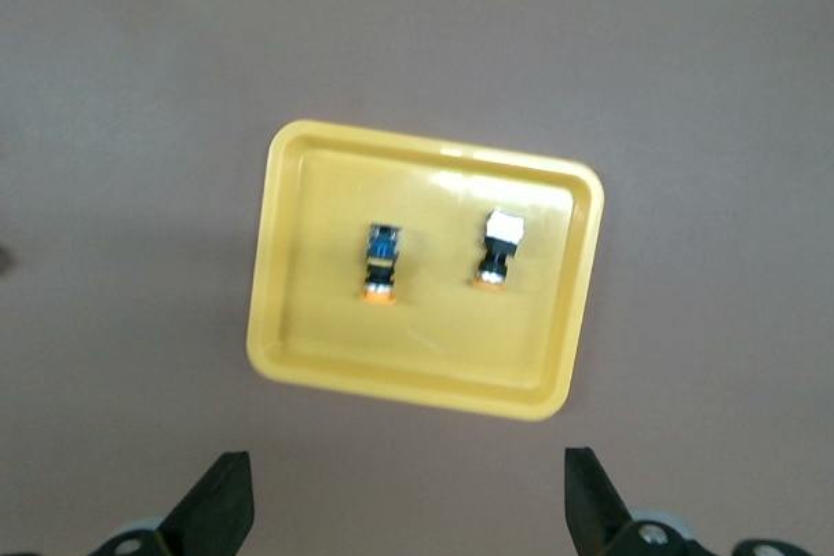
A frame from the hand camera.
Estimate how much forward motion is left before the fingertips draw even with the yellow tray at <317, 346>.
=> 40.1 cm.
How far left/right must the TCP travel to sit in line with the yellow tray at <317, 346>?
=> Left 12.1 cm.
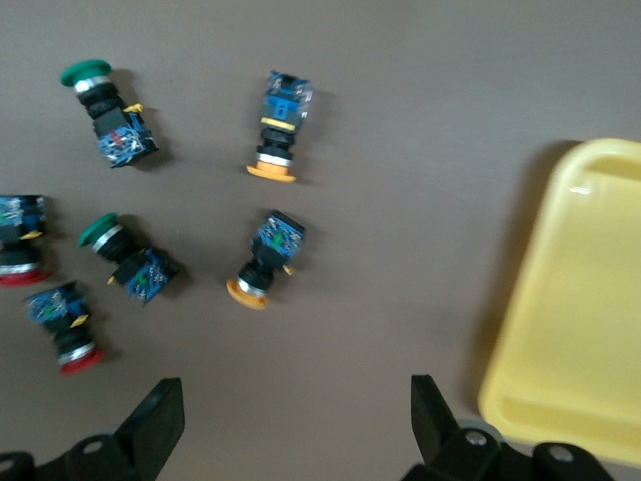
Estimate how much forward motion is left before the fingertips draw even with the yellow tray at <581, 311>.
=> 17.6 cm.
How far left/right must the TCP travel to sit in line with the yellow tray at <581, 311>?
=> Right 24.3 cm.
